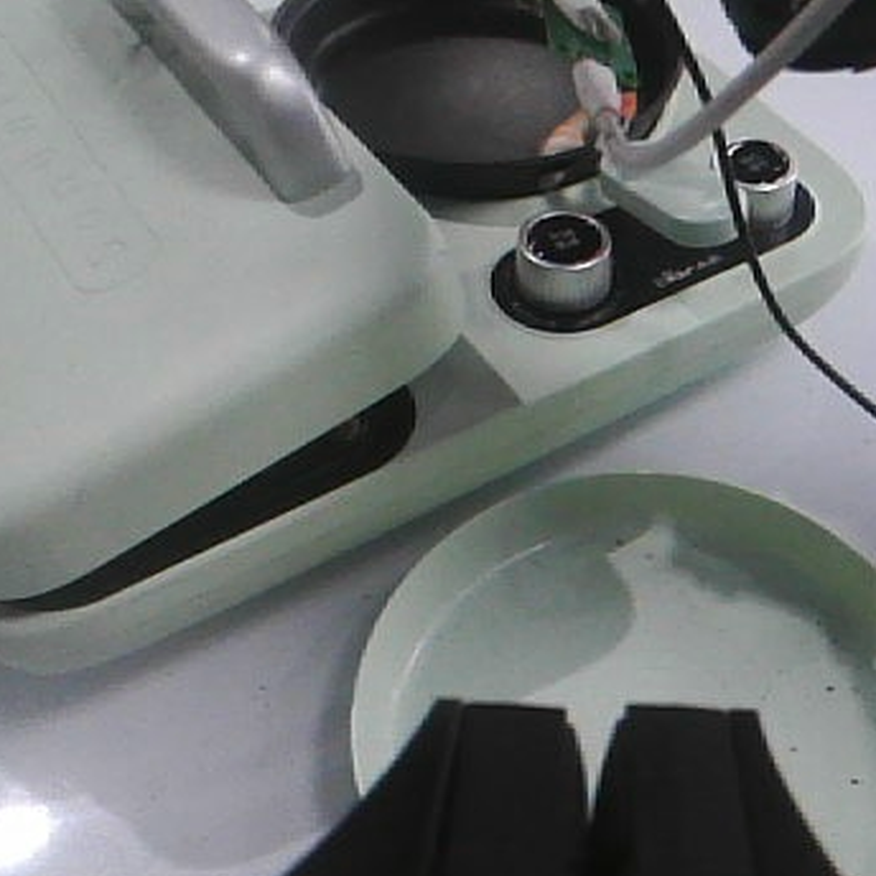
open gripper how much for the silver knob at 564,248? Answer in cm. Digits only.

3.3

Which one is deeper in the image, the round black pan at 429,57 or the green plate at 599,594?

round black pan

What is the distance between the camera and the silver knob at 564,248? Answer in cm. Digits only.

42.9

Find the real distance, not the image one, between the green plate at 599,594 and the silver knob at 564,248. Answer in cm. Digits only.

11.9

